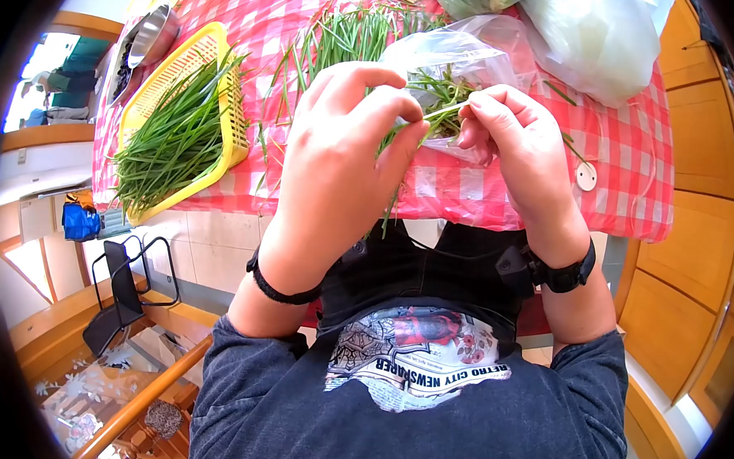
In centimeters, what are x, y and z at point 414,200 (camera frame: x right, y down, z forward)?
(5.6, -3.4, 30.1)

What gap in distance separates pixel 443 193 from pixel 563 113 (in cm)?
21.2

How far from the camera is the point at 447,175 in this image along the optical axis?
0.291 metres

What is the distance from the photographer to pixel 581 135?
23.7cm

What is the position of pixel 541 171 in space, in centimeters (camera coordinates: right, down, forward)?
(12.3, -4.1, 14.5)

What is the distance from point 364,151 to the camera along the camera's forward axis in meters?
0.138

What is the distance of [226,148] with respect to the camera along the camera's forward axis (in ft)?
0.817

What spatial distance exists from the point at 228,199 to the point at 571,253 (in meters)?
0.441

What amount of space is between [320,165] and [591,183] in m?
0.353

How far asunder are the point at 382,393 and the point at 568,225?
23.0 cm

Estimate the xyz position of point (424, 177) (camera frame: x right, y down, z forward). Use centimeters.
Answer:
(6.8, -6.2, 29.4)

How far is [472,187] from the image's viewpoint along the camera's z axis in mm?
288

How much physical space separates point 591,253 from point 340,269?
1.372 ft

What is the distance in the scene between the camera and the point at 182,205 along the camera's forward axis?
0.398m

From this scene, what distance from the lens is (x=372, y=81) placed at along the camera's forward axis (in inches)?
5.85

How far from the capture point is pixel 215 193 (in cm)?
35.3

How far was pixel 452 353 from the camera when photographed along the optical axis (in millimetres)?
278

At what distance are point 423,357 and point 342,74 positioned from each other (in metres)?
0.292
